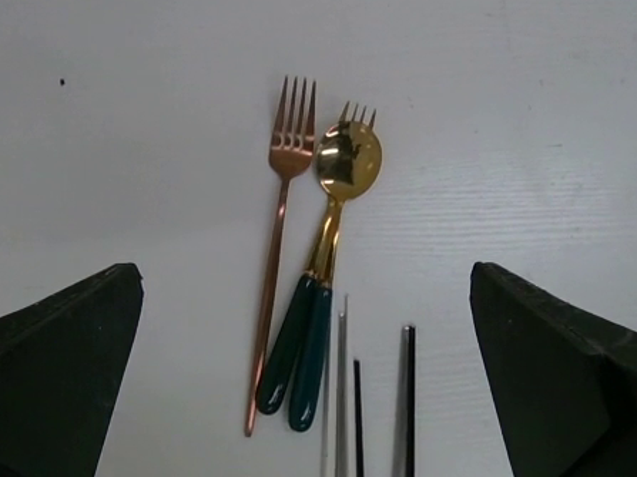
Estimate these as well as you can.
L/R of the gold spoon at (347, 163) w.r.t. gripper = Right
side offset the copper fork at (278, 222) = 0.021 m to the left
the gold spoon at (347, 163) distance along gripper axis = 0.157 m
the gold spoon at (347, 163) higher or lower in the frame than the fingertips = Higher
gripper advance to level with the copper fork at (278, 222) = 0.130 m
